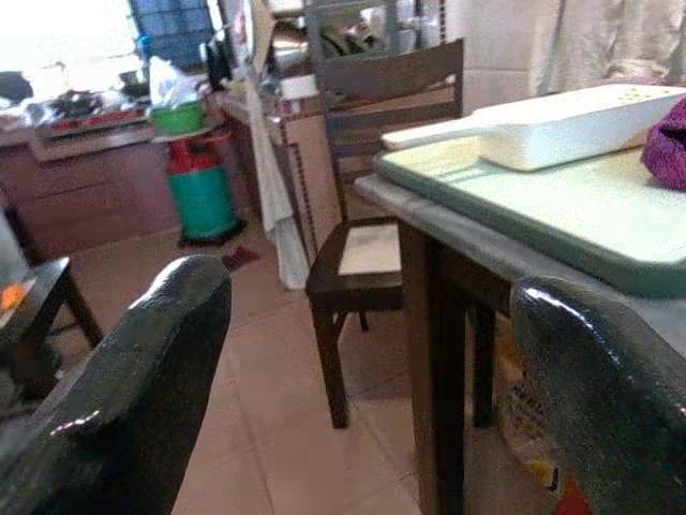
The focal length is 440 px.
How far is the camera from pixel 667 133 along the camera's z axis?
14.01 inches

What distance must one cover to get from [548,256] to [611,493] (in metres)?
0.270

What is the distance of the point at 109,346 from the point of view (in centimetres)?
6.5

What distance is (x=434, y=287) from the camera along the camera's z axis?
555 mm

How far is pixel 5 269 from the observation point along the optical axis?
1048 mm

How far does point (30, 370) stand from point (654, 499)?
1.170m

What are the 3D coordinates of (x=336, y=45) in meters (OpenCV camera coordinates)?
(-0.039, -0.620, 1.283)

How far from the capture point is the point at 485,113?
489 millimetres

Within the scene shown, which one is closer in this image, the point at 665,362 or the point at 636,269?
the point at 665,362

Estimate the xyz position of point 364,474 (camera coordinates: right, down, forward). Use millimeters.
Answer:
(36, 500, 997)

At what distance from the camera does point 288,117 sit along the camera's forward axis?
1.224 m

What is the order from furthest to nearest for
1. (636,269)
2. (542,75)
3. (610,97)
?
(542,75) → (610,97) → (636,269)

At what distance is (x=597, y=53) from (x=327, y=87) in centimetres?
62.5

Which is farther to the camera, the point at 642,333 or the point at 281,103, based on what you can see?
the point at 281,103

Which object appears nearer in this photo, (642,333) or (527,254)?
(642,333)

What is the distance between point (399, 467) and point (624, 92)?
86.8 centimetres

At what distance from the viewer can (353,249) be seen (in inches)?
41.89

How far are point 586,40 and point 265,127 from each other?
0.900 m

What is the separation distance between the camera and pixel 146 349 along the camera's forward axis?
0.065m

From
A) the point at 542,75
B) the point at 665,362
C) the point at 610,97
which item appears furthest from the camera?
the point at 542,75

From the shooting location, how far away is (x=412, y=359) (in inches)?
26.53

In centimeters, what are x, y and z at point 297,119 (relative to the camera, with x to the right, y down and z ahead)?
(-14.5, -38.3, 122.5)

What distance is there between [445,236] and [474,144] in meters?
0.174
